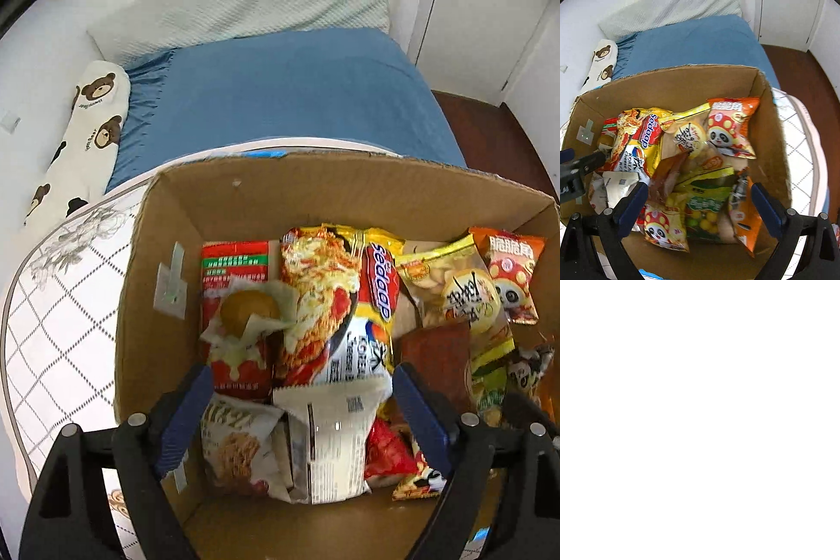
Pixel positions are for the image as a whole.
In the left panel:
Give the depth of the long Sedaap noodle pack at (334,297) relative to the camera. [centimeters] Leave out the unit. 17.7
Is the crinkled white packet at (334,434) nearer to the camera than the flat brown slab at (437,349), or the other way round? crinkled white packet
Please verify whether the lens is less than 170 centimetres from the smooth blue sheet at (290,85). yes
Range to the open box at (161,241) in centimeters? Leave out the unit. 15.8
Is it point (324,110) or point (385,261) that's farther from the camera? point (324,110)
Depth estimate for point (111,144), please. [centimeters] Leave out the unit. 73.4
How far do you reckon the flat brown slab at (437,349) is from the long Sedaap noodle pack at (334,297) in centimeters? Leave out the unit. 9.2
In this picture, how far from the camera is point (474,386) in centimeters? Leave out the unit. 16.3
